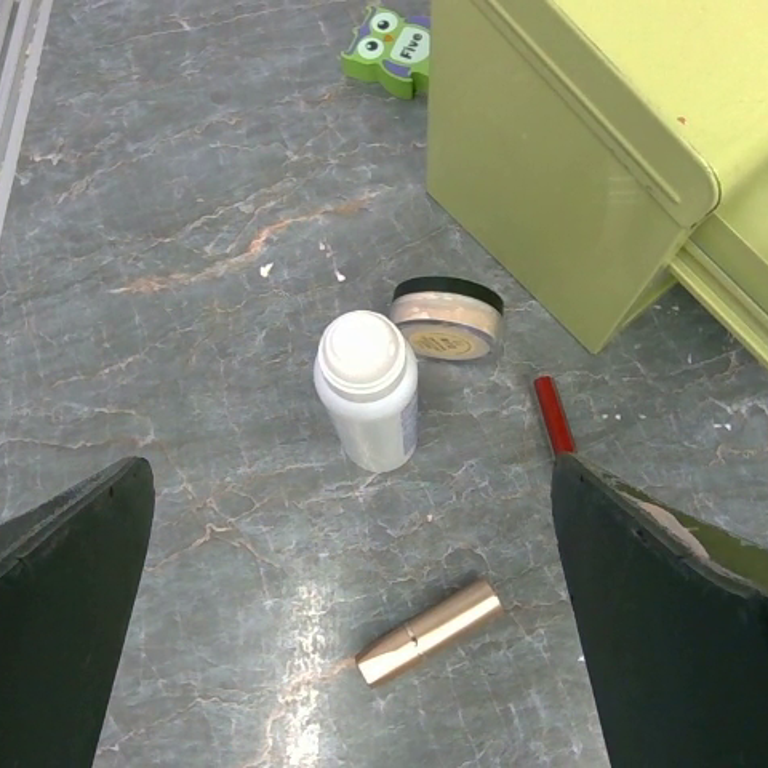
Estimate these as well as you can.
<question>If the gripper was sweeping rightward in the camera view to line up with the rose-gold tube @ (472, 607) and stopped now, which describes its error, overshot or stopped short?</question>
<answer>Stopped short.</answer>
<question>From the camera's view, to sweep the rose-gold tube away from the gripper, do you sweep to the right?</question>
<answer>Yes.</answer>
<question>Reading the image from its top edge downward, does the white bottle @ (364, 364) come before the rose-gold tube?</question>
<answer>Yes.</answer>
